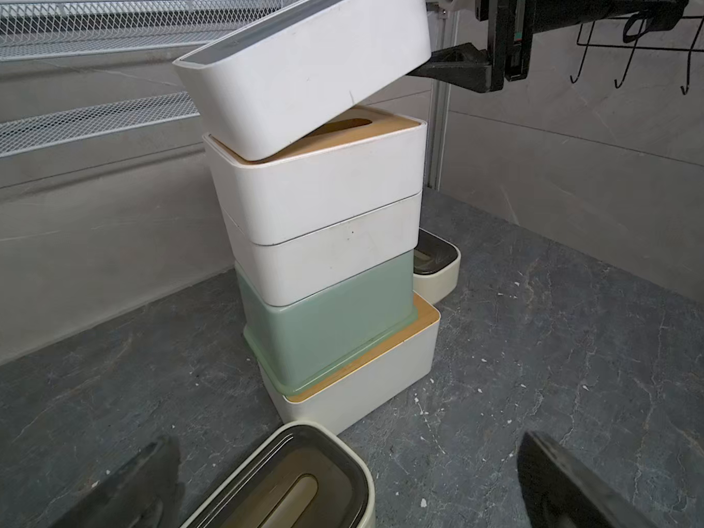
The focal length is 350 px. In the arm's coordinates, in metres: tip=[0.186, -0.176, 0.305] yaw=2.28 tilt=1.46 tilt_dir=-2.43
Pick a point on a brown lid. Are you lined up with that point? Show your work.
Brown lid: at (279, 509)
Spot straight below the gripper: below the picture
Error right in the picture: about -0.068 m
Error up in the picture: about 0.089 m
Picture right, in the arm's axes = (cos(yaw), sin(yaw)) = (cos(2.28), sin(2.28)) = (-0.651, 0.759)
Picture up, in the arm's axes = (-sin(yaw), cos(yaw)) = (-0.759, -0.651)
Move = error right * picture right + error up * picture up = -0.068 * (-0.651, 0.759) + 0.089 * (-0.759, -0.651) = (-0.023, -0.110) m
New position = tip + move = (0.186, -0.176) + (-0.023, -0.110) = (0.163, -0.286) m
Distance to move = sqrt((-0.023)^2 + (-0.110)^2) = 0.112 m
Lined up (within 0.02 m)? 0.112 >= 0.02, so no
